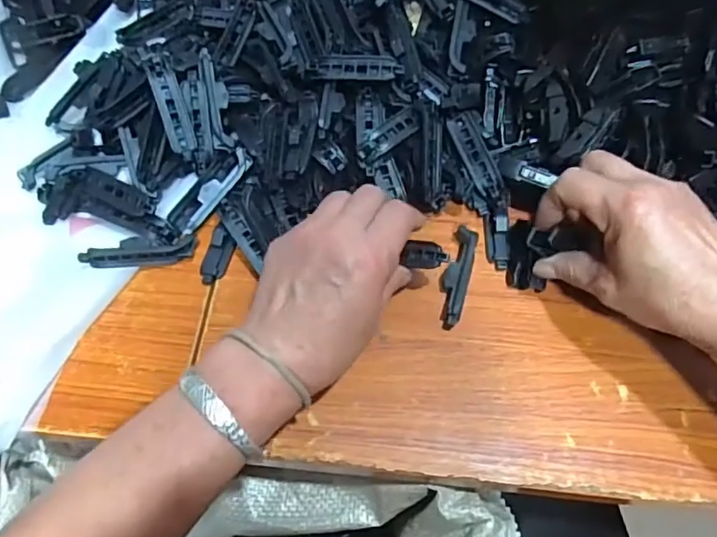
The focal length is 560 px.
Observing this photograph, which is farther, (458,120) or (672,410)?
(458,120)

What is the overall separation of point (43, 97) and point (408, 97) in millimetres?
310

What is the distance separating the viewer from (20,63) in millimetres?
489

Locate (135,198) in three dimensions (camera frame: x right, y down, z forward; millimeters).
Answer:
(-160, -50, 400)

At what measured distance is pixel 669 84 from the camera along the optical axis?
39.7cm

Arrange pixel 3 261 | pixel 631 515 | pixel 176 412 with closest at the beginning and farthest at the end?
pixel 176 412
pixel 3 261
pixel 631 515

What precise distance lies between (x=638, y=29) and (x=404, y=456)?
362mm

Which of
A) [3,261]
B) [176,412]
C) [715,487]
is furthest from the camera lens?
[3,261]

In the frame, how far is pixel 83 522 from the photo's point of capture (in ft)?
0.801

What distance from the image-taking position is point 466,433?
0.346m

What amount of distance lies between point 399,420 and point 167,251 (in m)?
0.200

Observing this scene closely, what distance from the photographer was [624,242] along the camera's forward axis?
0.303m

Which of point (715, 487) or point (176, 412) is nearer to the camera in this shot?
point (176, 412)

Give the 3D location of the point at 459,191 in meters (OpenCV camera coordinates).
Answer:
(0.073, -0.055, 0.401)

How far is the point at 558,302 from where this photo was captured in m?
0.386

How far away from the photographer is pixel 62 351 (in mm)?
369

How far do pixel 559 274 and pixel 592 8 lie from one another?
22.6 centimetres

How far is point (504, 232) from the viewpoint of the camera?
1.312 feet

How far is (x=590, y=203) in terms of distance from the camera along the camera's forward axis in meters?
0.317

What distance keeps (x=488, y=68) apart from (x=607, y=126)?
107 millimetres

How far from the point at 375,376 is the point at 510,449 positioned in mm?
94

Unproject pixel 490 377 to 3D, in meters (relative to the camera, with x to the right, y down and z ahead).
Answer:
(0.086, 0.071, 0.364)

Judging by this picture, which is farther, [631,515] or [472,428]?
[631,515]
